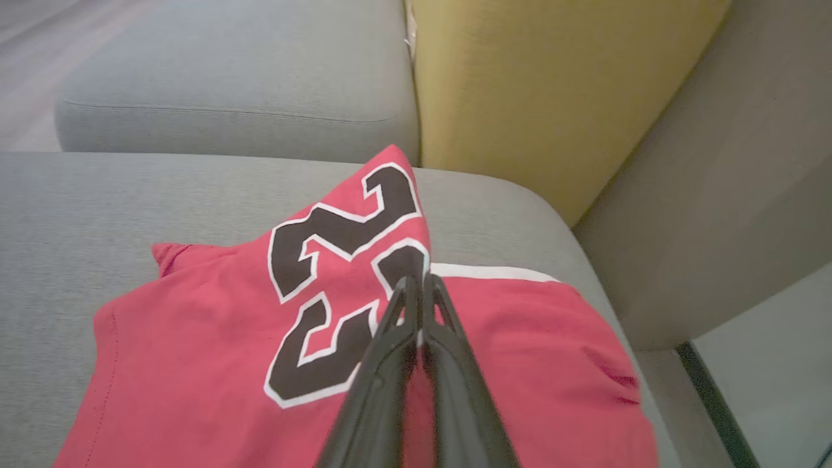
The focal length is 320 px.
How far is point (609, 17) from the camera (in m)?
0.316
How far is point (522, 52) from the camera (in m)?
0.345
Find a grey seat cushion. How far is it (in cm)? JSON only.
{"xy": [244, 77], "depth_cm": 49.0}
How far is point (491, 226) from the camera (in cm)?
33.7
